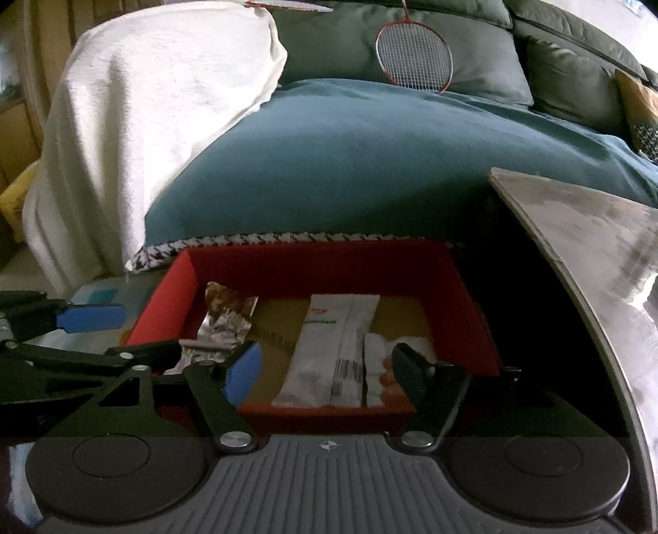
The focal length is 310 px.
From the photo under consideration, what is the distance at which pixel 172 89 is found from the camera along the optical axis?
26.2 cm

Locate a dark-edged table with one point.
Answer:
(596, 230)

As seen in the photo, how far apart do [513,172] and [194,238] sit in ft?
1.116

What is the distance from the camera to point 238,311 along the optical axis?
0.997 feet

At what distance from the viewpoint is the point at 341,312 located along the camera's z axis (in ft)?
0.973

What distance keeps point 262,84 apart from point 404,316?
0.509 meters

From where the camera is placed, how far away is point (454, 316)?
0.252 m

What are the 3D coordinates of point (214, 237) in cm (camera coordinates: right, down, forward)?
(-12.3, -4.2, 30.5)

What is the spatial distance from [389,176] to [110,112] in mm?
295

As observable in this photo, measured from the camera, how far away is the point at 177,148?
0.303 metres

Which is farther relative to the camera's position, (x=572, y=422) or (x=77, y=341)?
(x=77, y=341)

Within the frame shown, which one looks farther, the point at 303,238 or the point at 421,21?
the point at 421,21

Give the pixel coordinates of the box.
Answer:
(316, 263)

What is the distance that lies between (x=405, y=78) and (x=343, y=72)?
148mm

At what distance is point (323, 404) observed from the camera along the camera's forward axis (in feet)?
0.716

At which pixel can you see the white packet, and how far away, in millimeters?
[333,345], 260 millimeters

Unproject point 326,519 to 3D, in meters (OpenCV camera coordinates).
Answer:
(-0.001, 0.037, 0.036)

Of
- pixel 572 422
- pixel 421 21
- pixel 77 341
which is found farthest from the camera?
pixel 421 21

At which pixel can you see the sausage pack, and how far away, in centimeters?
(381, 366), 25.2 centimeters

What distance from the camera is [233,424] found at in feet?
0.200

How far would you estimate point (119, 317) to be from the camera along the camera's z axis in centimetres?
17.7
